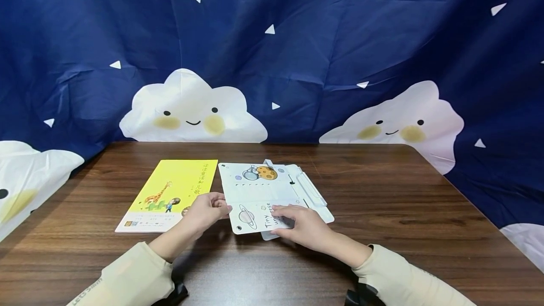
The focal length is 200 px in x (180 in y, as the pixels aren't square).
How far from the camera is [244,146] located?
679 millimetres

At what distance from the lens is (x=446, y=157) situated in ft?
1.85

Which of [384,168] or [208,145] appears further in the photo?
[208,145]

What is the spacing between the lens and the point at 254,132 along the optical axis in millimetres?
637

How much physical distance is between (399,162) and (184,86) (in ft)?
2.21

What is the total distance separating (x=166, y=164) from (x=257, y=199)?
12.49 inches

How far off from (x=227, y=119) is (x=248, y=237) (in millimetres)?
385

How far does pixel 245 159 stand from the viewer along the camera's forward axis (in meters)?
0.61

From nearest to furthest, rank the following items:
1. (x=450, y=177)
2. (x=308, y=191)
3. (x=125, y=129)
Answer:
1. (x=308, y=191)
2. (x=450, y=177)
3. (x=125, y=129)

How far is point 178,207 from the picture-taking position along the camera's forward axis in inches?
18.17

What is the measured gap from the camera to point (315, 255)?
386 millimetres

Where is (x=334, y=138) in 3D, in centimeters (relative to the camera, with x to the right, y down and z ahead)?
(21.1, -5.4, 69.1)

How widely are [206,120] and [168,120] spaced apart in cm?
12.0

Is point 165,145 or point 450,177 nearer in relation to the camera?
point 450,177

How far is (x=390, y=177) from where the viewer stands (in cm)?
56.9

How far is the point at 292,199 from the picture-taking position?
0.48m

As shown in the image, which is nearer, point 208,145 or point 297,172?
point 297,172

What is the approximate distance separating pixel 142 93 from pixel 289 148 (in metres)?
0.47

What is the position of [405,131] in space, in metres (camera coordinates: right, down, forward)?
(0.433, -0.076, 0.676)

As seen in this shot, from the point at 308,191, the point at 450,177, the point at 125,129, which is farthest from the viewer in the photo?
the point at 125,129

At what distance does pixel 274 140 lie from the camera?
0.68 m

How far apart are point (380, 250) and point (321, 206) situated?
172 mm

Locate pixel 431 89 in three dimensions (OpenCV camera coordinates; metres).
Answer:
(0.426, -0.188, 0.558)
